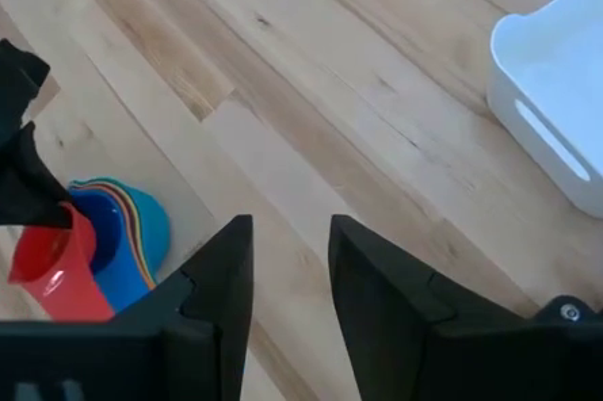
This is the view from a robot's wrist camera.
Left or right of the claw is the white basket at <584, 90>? Right.
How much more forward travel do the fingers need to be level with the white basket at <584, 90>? 19.7 centimeters.
